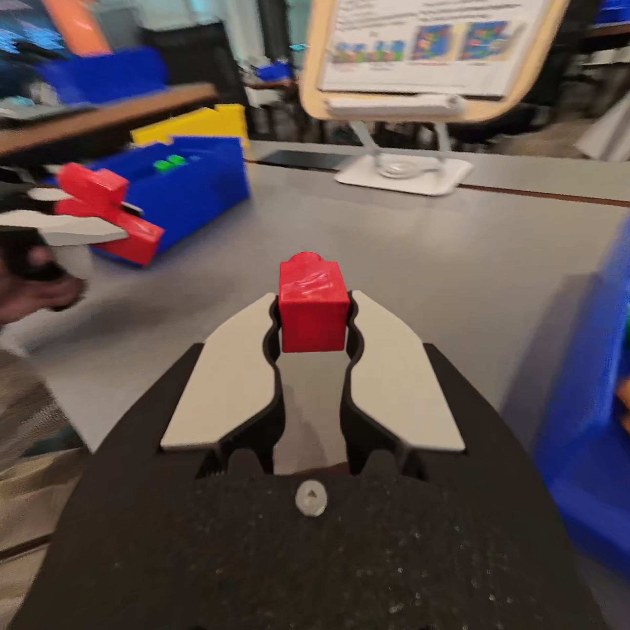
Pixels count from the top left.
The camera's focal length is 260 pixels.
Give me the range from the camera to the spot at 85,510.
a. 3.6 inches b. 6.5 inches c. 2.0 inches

c

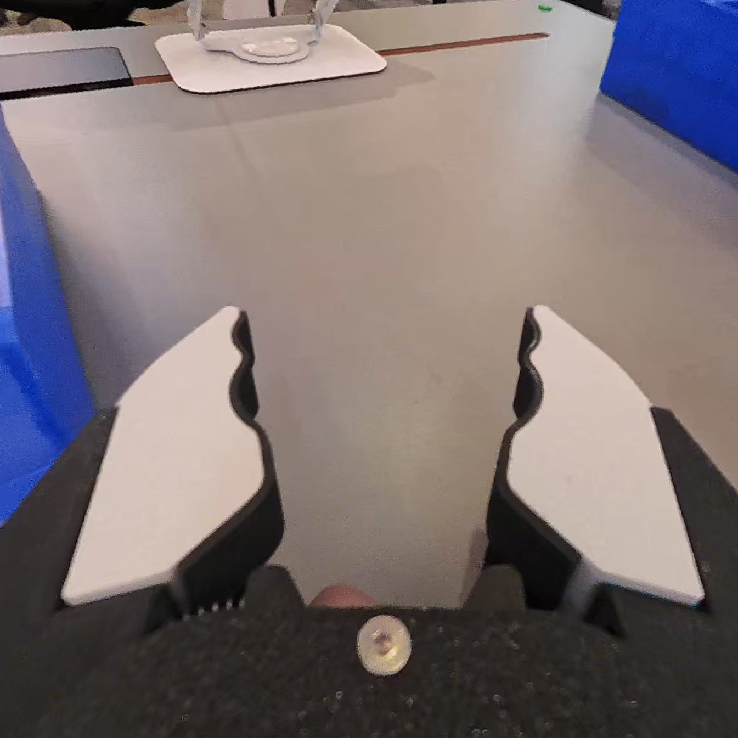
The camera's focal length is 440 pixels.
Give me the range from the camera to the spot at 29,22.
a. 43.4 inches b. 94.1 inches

b

